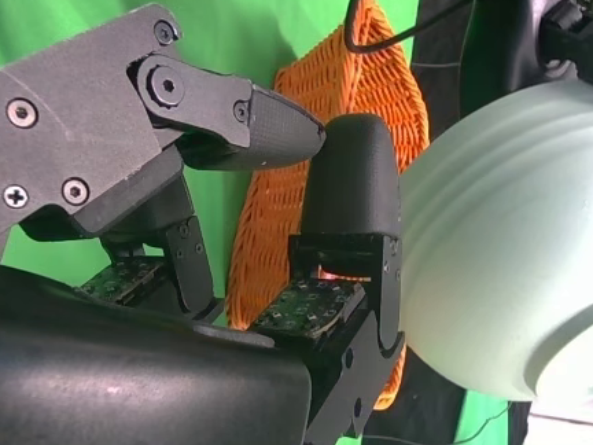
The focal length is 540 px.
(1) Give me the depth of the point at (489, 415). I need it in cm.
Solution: Approximately 88.8 centimetres.
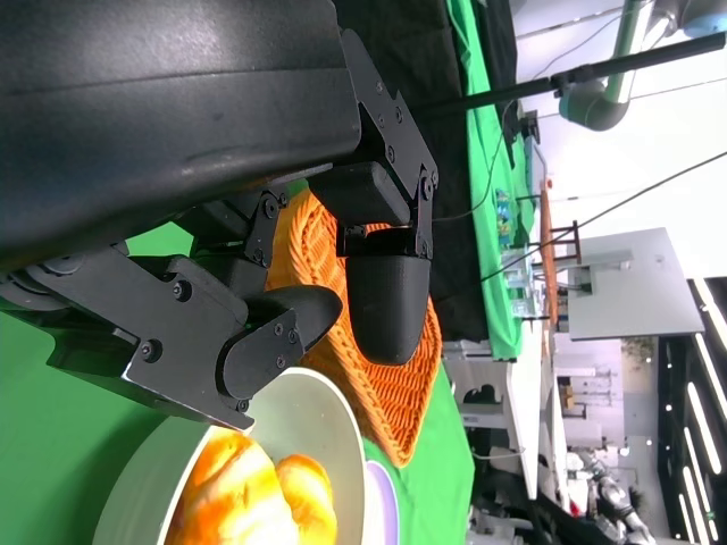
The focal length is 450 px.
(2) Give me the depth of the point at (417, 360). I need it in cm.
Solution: Approximately 56.1 centimetres.
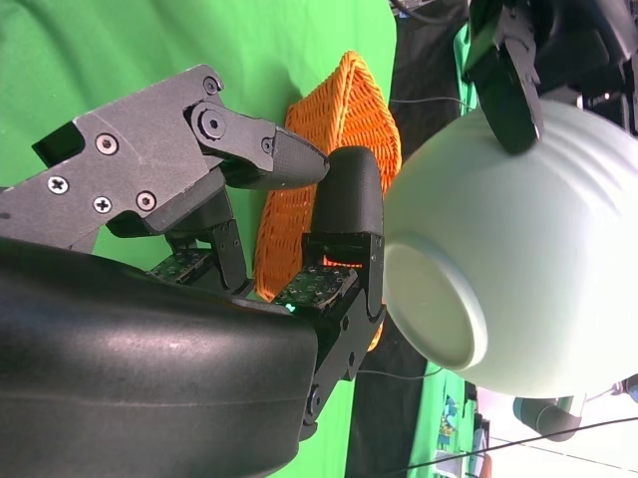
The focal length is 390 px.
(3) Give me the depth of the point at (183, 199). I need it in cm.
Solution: Approximately 10.1 centimetres.
